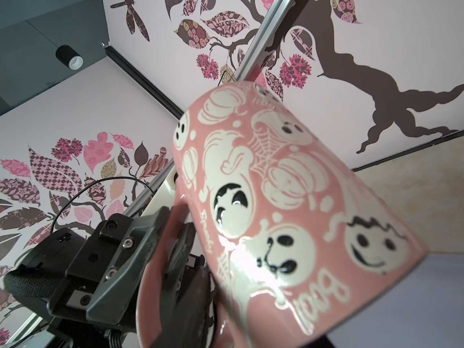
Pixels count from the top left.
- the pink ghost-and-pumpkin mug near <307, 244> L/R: right
